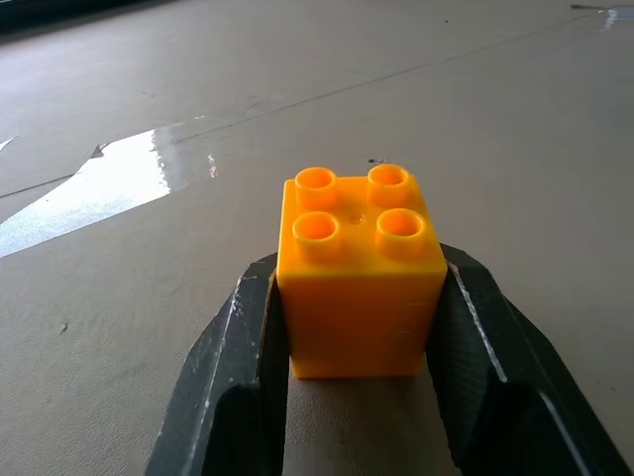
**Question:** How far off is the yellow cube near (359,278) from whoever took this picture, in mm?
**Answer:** 71 mm

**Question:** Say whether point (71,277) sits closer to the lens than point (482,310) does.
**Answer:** no

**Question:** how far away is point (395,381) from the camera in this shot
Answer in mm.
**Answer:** 87 mm

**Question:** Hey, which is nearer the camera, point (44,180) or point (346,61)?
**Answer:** point (44,180)

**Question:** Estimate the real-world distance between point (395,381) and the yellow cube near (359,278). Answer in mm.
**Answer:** 31 mm

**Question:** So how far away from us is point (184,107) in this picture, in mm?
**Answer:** 209 mm

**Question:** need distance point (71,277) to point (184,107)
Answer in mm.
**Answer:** 120 mm

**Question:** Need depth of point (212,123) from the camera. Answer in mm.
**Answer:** 193 mm

